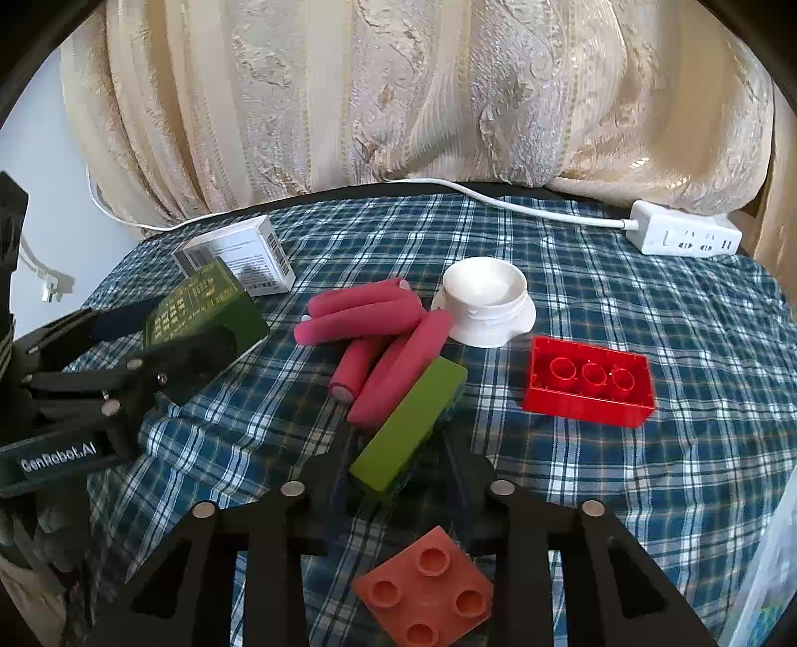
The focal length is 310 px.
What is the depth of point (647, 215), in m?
0.18
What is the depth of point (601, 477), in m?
0.10
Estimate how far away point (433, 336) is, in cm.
13.9
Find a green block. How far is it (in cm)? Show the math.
Pixel: (388, 452)
Edges: (393, 413), (427, 437)
Size in the image = √((427 - 393)² + (437 - 413)²) = 42 px
Physical size ≈ 1.5 cm
Distance = focal length × physical size / size in the image = 310 × 1.5 / 42 = 11.1 cm
